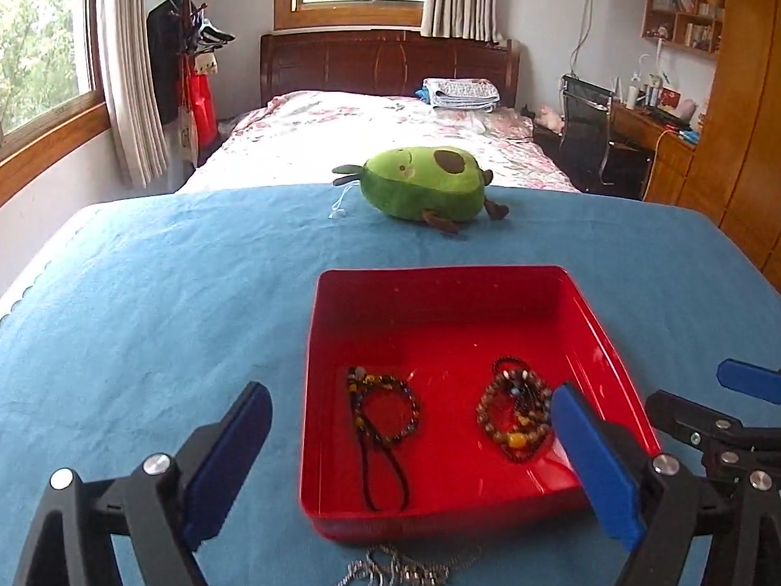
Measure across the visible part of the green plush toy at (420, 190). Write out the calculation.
Real size ≈ 11.0 cm
Endpoints: (411, 220), (433, 148)
Size in the image = sqrt((433 - 411)^2 + (220 - 148)^2) = 75 px
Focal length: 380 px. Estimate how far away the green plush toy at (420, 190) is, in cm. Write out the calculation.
Distance from the camera = focal length * real size / size in the image = 380 * 11.0 / 75 = 55.7 cm
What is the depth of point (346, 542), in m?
0.225
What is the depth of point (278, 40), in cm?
212.8
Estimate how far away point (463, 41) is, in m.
2.241
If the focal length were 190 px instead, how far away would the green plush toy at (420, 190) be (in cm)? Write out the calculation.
Distance from the camera = focal length * real size / size in the image = 190 * 11.0 / 75 = 27.9 cm
